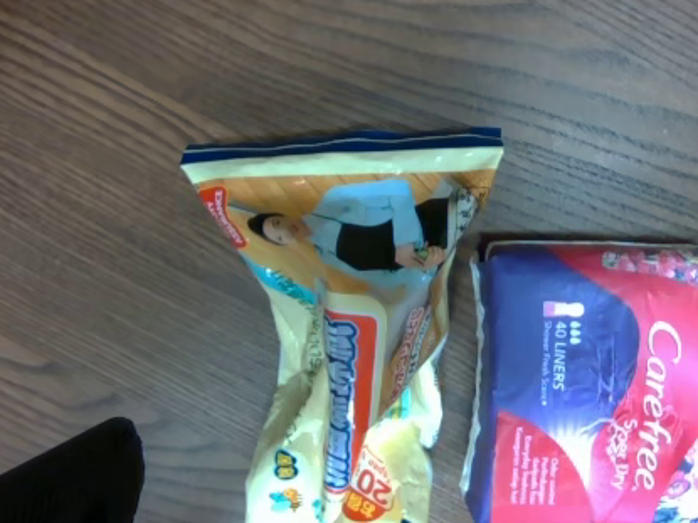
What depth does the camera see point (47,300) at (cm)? 31.9 cm
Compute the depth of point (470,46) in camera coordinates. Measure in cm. 25.8 cm
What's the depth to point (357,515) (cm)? 25.0 cm
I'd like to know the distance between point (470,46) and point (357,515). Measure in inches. 8.9 in
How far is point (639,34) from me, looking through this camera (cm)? 24.4 cm
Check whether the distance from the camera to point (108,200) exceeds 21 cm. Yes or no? yes
